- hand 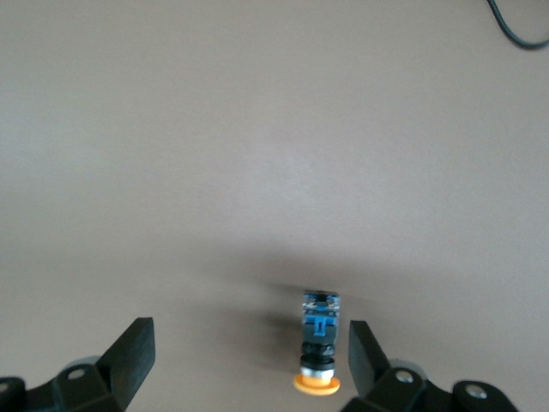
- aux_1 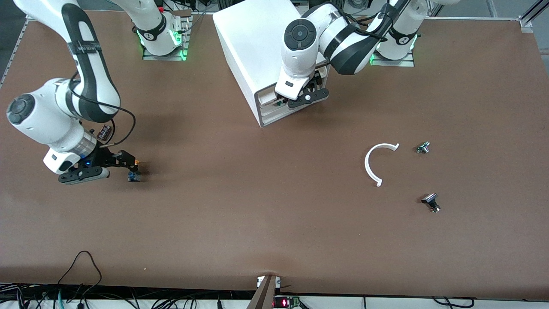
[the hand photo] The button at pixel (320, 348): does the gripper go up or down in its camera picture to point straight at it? down
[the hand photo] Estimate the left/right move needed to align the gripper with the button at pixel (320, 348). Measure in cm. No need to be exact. 5 centimetres right
